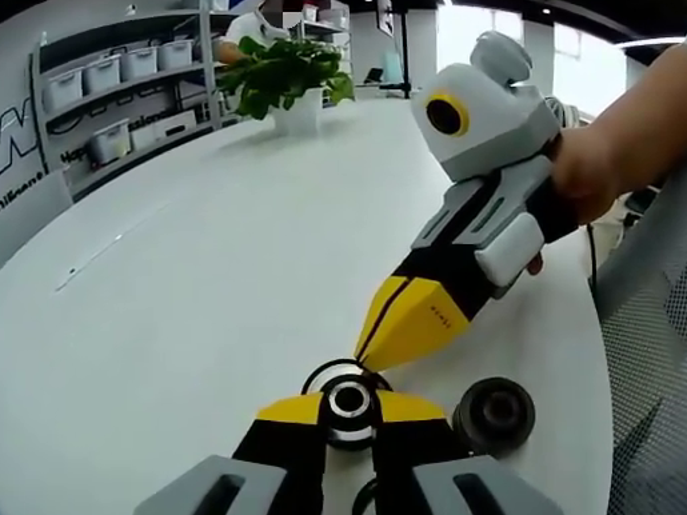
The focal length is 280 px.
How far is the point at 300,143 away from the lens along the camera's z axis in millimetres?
623

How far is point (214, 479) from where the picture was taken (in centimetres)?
4.6

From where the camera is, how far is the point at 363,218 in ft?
0.98

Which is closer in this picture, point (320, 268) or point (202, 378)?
point (202, 378)

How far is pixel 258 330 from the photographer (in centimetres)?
18.5

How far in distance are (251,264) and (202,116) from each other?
2.79m

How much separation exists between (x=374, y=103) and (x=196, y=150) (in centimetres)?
95.3

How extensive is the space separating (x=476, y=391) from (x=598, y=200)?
0.484 ft

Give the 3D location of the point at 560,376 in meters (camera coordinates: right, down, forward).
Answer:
(0.136, 0.075, 0.127)

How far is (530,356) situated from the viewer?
0.14 metres

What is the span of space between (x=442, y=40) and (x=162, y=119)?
4877mm

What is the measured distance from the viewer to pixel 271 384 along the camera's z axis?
0.15 meters

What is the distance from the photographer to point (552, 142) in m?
0.12

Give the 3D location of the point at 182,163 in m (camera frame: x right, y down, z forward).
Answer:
(-0.445, -0.258, 0.653)

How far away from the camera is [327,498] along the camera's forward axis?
0.10m

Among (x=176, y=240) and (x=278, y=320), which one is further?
(x=176, y=240)
